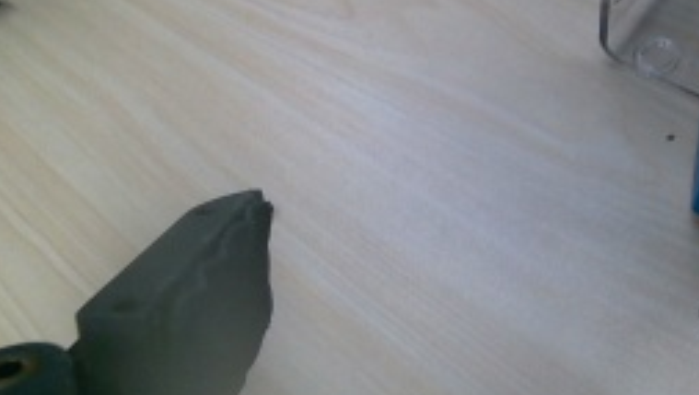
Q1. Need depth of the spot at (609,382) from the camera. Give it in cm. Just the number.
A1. 16.5

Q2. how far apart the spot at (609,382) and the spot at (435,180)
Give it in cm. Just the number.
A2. 8.8

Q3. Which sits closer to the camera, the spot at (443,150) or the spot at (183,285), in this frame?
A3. spot at (183,285)

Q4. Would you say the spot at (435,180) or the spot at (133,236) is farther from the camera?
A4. spot at (133,236)

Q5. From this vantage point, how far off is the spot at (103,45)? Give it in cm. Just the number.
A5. 31.2

